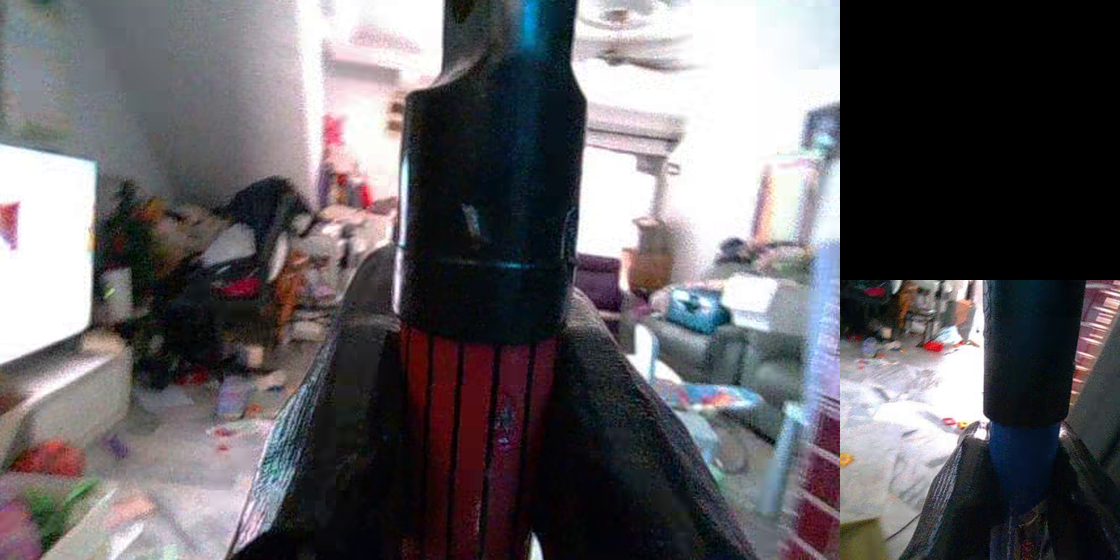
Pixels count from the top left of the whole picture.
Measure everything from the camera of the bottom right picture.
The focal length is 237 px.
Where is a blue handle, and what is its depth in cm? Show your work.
Location: (1023, 461)
Endpoints: (995, 468), (1051, 470)
Apparent size = √((1051 - 995)² + (470 - 468)²) = 56 px
True size ≈ 1.6 cm
Distance from the camera = focal length · true size / apparent size = 237 · 1.6 / 56 = 6.8 cm
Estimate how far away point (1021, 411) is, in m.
0.057
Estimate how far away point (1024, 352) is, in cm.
5.5
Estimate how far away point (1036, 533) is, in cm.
7.4
